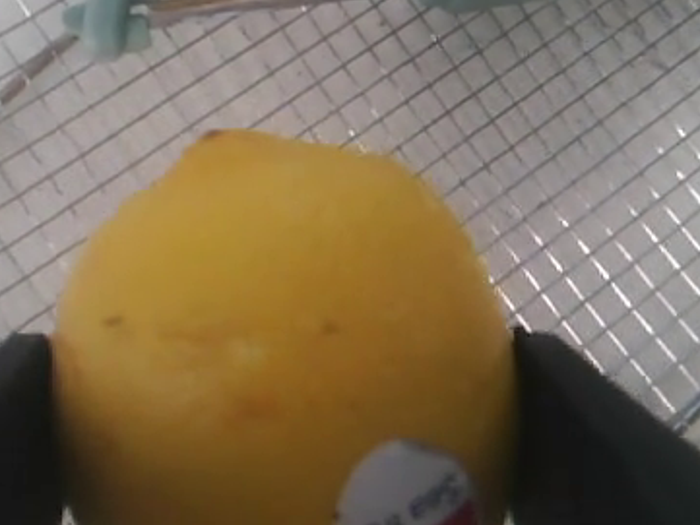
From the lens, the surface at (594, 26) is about 0.193 m away.
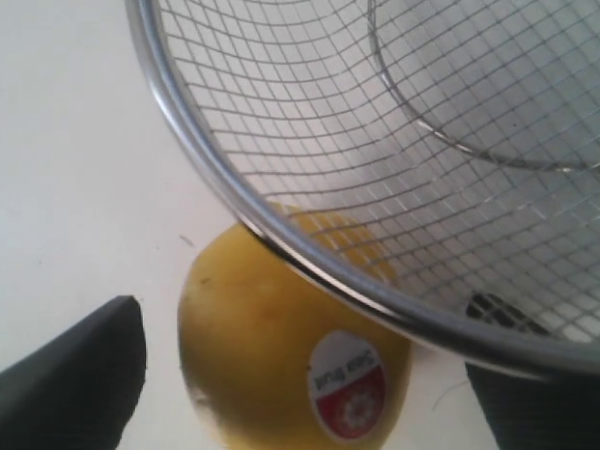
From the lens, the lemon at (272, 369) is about 0.090 m away.
